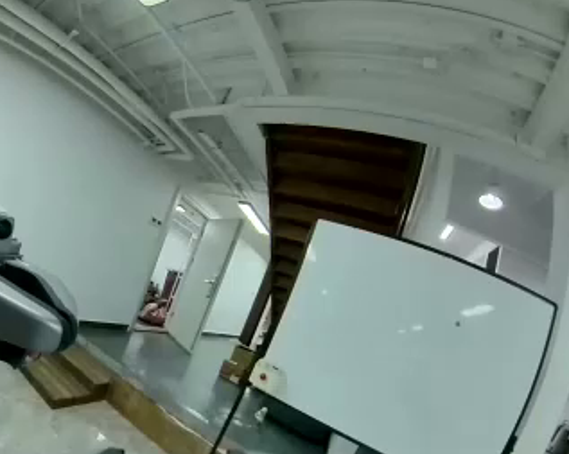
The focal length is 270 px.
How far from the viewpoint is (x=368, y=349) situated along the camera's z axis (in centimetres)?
115.2

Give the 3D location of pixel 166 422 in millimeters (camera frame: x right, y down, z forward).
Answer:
(-721, 1311, 1386)

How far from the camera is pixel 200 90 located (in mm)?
2468

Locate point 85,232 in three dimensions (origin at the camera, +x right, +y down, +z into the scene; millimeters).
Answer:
(-1880, -62, 2200)

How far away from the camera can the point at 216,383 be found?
2.50 m

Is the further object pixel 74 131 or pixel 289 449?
pixel 74 131

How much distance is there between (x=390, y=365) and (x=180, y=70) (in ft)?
8.50

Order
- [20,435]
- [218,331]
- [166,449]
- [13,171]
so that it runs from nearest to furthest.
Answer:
[20,435], [166,449], [13,171], [218,331]

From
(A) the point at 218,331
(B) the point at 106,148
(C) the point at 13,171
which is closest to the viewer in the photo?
(C) the point at 13,171

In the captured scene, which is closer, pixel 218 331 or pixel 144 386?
pixel 144 386

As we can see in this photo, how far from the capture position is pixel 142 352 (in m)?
2.37

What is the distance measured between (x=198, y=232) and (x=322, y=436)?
390.2cm

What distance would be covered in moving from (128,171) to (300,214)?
1.88 m

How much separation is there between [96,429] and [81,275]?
63.87 inches

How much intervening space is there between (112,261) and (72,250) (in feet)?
1.75

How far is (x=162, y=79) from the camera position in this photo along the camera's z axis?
238.0 cm

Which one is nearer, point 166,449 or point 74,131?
point 166,449

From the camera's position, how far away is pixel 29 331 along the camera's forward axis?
96mm

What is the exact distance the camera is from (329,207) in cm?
293.3

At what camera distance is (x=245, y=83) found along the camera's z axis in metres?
2.33

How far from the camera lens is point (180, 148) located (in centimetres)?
287.9

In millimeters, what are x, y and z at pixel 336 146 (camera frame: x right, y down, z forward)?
(453, -684, 2523)

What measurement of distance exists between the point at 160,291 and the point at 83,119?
3.65 meters
